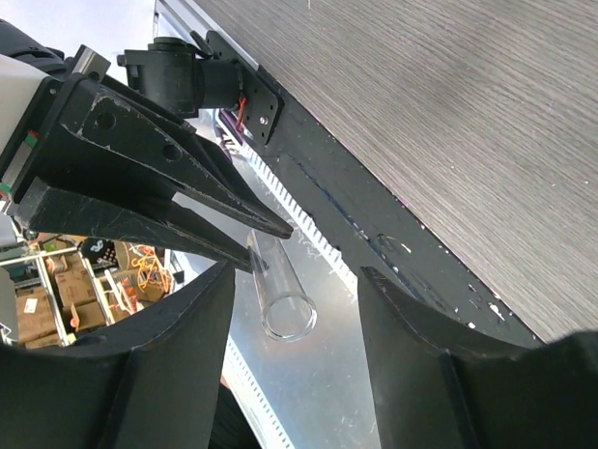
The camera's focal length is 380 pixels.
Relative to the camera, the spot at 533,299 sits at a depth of 28.1 centimetres.
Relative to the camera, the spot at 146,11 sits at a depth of 68.8 centimetres.
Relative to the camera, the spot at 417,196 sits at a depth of 34.1 centimetres.
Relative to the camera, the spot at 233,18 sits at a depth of 50.7 centimetres.
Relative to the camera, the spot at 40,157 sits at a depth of 15.4 centimetres.
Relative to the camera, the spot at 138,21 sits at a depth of 69.1 centimetres.
